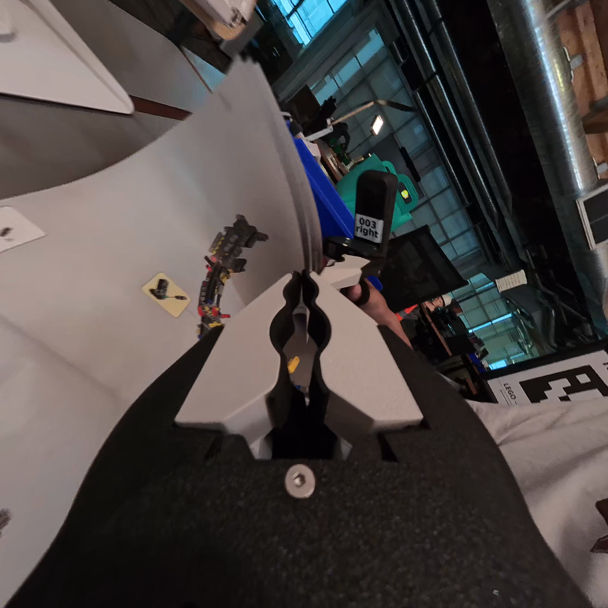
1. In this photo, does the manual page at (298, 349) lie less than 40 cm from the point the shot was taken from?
Yes
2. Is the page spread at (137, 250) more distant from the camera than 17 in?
No
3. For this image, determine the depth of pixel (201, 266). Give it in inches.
Looks like 9.4 in.
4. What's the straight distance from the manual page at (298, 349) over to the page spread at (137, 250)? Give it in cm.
Best guess: 19.5 cm.
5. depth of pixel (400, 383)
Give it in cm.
Pixel (400, 383) sits about 7.4 cm away.
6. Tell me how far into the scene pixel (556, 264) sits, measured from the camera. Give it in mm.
Roughly 4563 mm.
